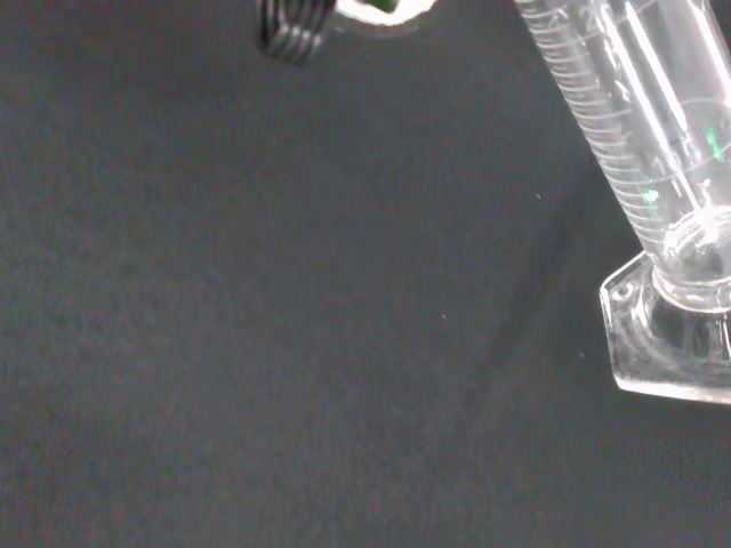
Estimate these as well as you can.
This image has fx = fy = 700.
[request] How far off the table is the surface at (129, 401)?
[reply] 0.000 meters
